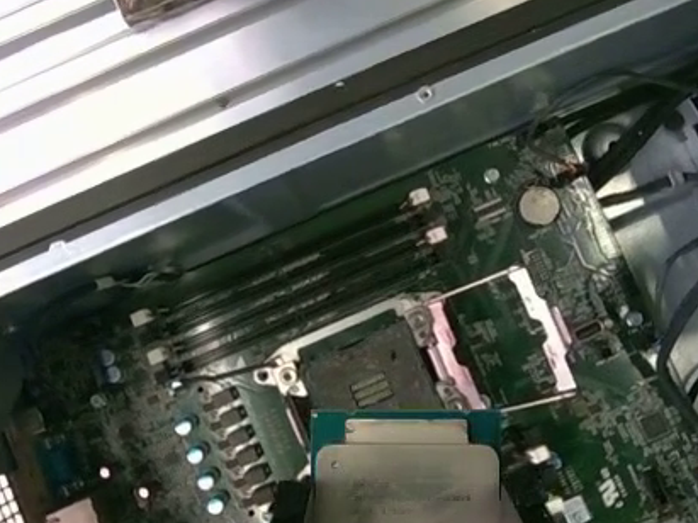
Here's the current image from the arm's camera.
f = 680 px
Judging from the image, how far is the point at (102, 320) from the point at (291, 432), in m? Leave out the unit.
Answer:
0.11
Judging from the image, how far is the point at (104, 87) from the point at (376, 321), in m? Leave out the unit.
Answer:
0.20
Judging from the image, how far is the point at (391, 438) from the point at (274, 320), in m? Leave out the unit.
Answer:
0.19
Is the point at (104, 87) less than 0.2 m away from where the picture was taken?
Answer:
no
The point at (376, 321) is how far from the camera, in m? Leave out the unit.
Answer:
0.34
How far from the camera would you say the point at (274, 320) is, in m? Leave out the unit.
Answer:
0.34
